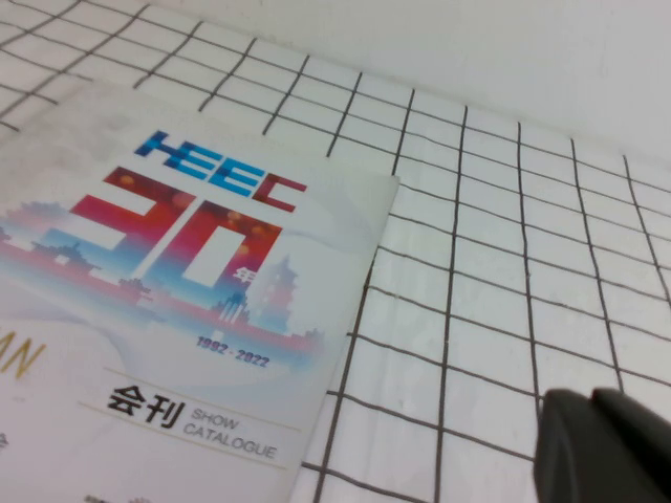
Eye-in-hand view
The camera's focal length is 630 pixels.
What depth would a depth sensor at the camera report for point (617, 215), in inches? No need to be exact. 19
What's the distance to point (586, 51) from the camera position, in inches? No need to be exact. 21
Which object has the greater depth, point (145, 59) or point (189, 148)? point (145, 59)
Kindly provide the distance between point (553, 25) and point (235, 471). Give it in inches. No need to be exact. 17
